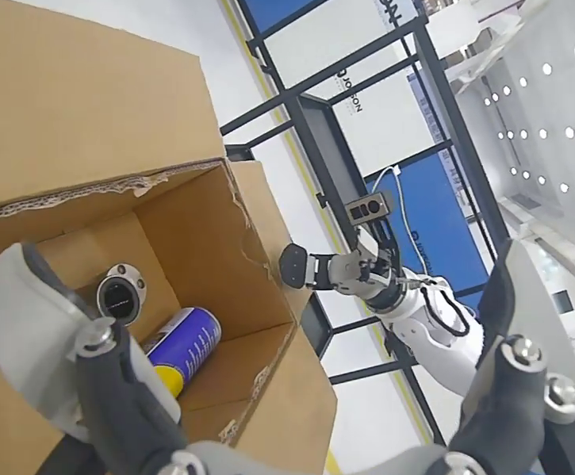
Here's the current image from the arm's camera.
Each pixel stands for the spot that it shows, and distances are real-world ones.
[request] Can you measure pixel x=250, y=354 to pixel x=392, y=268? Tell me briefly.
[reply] They're about 21 centimeters apart.
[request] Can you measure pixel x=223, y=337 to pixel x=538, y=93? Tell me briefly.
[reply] They're about 629 centimeters apart.
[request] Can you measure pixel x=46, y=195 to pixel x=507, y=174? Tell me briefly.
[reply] They're about 662 centimeters apart.
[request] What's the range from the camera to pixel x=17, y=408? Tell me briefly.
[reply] Roughly 18 centimeters.
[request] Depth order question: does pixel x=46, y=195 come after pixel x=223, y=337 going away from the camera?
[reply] No
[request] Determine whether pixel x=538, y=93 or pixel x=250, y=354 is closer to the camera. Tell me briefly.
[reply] The nearer one is pixel x=250, y=354.
